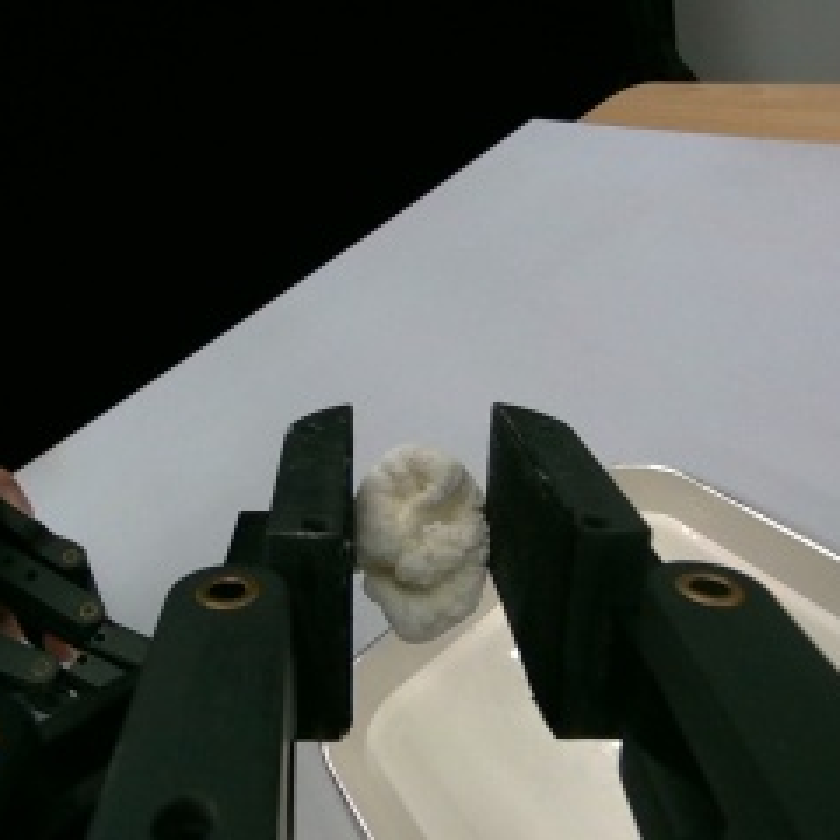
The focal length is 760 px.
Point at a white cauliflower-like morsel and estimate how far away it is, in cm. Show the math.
Location: (418, 498)
Opposite edges: (423, 449), (423, 638)
Size in pixels = 638 − 449 = 189 px
Real size ≈ 2.3 cm
Depth = focal length × real size ÷ size in pixels = 760 × 2.3 ÷ 189 = 9.2 cm
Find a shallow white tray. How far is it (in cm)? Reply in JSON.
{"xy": [449, 764], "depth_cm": 23.5}
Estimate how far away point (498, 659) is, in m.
0.25
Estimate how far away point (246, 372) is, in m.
0.49
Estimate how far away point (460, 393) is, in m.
0.38
